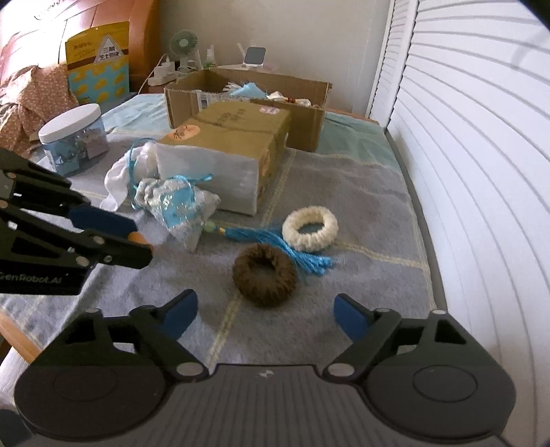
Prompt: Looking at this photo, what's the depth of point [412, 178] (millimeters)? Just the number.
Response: 312

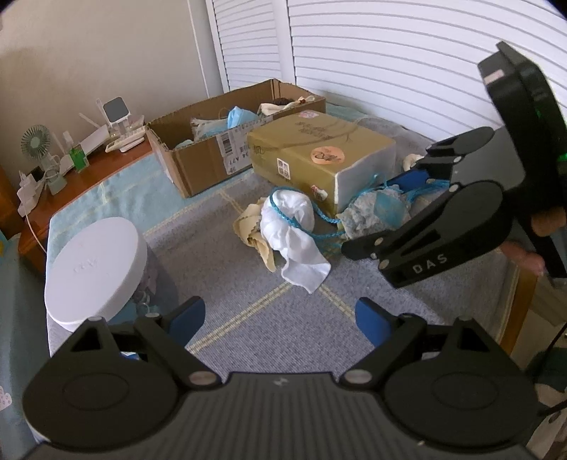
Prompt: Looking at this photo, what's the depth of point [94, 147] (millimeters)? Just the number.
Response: 621

